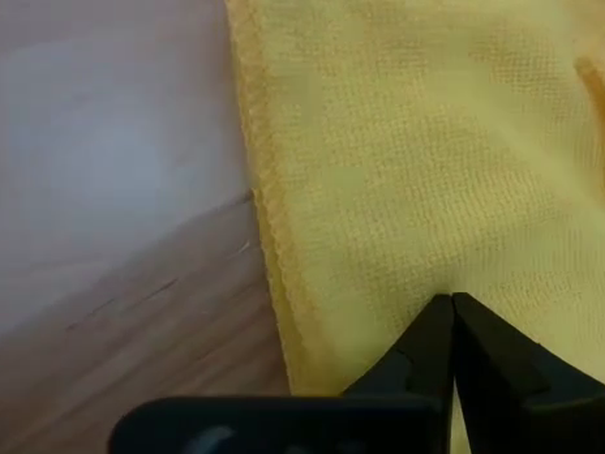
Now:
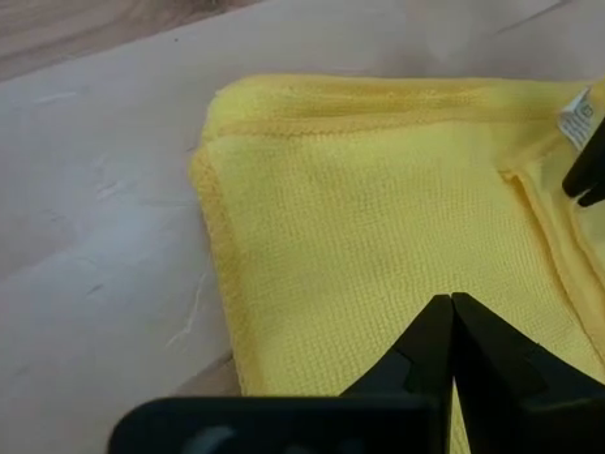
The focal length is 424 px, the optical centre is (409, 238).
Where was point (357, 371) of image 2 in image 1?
[395, 239]
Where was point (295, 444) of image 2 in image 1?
on the gripper
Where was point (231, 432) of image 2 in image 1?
on the gripper
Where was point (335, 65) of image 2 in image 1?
out of view
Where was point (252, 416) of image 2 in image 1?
on the gripper
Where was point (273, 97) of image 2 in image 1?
out of view
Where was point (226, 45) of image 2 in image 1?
out of view
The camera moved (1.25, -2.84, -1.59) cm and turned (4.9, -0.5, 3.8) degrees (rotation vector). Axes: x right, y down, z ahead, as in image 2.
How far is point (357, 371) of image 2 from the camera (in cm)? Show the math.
Match in image 1: (395, 239)
Lens distortion: small
With the camera's turn undone = (395, 239) rotated by (-4.9, 0.5, -3.8) degrees = (400, 276)
Shift in y = 276 − 371 = -95 px
Pixels from centre = 276 − 238 = 38 px
Depth = (focal length × move down − pixels from centre × move ahead) ÷ shift = (424 × (-2.84) − 38 × (-1.59)) ÷ (-95) = (-1204.16 − (-60.42)) ÷ (-95) = -1143.74 ÷ (-95) = 12.0 cm
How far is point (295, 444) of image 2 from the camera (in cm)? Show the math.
Match in image 1: it moves with the camera, so can't triangulate
Estimated depth ≈ 3.5 cm
